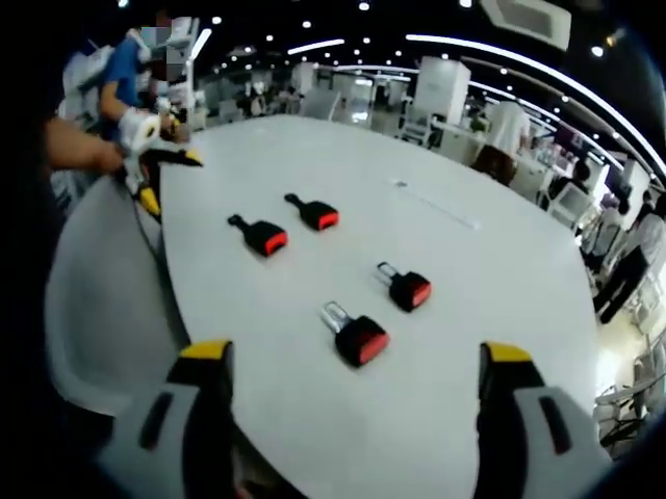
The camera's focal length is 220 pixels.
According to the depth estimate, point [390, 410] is 19 centimetres from the camera.
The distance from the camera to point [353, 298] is 30 centimetres.
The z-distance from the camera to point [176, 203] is 46 centimetres.
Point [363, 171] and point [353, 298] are 51 centimetres apart.
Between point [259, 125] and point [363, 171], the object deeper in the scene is point [259, 125].
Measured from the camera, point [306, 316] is 27 centimetres away.
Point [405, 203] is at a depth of 54 centimetres.
